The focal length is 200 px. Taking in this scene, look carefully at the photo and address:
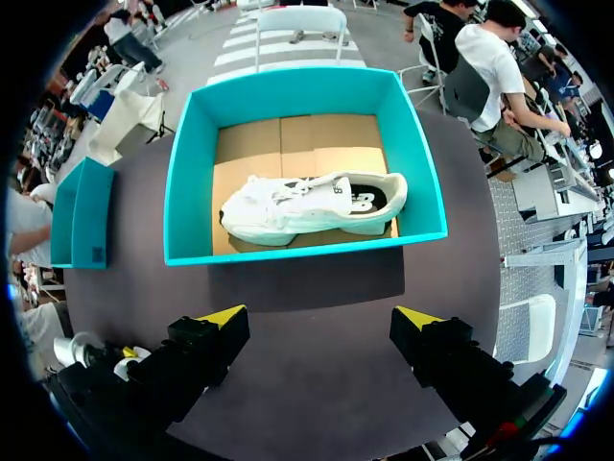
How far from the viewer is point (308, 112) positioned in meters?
0.369

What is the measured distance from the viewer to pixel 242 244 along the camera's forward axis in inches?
13.64

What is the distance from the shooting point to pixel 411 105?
0.247 m

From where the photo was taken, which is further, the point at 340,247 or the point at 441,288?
the point at 441,288

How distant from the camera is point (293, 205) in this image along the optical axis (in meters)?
0.267

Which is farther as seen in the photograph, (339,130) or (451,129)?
(451,129)

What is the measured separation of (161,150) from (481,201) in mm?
824

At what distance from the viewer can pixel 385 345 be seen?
13.45 inches

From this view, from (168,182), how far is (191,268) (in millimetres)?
191

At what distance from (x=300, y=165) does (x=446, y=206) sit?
32.1 cm

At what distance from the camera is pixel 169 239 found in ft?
0.700

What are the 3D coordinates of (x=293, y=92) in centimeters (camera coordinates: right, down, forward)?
(-5.2, -26.5, 30.2)

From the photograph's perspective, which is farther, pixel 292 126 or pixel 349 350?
pixel 292 126

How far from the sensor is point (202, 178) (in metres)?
0.316

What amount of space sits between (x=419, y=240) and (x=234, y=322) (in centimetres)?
21.4

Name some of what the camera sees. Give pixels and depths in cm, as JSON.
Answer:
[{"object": "shoebox", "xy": [183, 192], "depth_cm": 25.3}]

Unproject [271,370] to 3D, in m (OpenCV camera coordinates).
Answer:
(-0.097, 0.264, 0.327)

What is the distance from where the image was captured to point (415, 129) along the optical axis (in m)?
0.248
